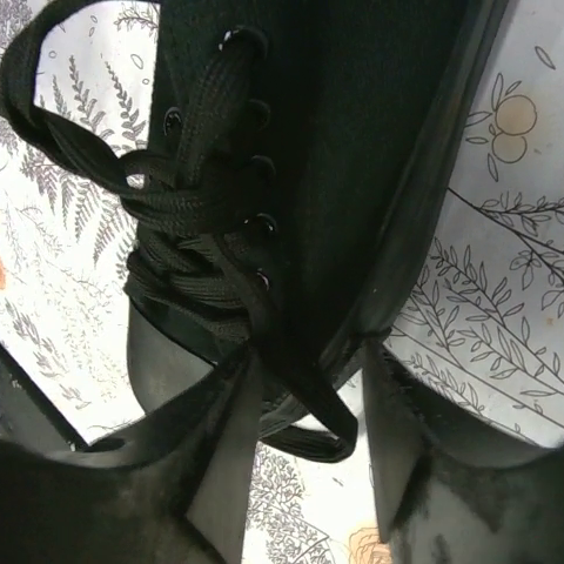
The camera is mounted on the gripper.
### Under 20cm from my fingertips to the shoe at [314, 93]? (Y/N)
Y.

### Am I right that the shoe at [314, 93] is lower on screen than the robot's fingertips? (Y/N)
N.

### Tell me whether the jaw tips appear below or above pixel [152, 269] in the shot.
Below.

